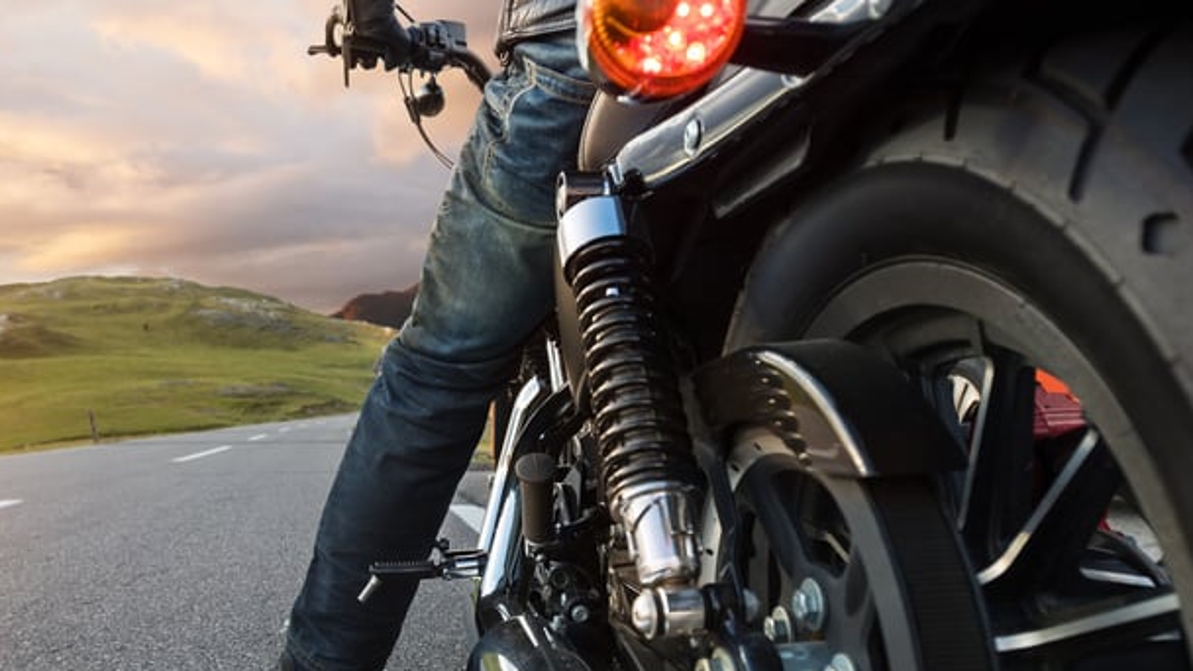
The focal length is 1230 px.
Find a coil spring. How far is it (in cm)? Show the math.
Pixel: (628, 373)
Opposite edges: (601, 244), (650, 481)
Span in pixels = sqrt((650 - 601)^2 + (481 - 244)^2) = 242 px
Real span: about 15.8 cm
Depth = focal length * real span / span in pixels = 1230 * 15.8 / 242 = 80.3 cm
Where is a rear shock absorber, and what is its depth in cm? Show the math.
Pixel: (634, 403)
Opposite edges: (587, 175), (681, 630)
Span in pixels = sqrt((681 - 587)^2 + (630 - 175)^2) = 465 px
Real span: about 30.3 cm
Depth = focal length * real span / span in pixels = 1230 * 30.3 / 465 = 80.1 cm
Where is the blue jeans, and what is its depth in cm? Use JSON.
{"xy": [442, 363], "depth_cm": 113.8}
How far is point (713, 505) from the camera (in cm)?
80.5
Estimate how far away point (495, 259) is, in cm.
102.7
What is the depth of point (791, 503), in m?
0.78
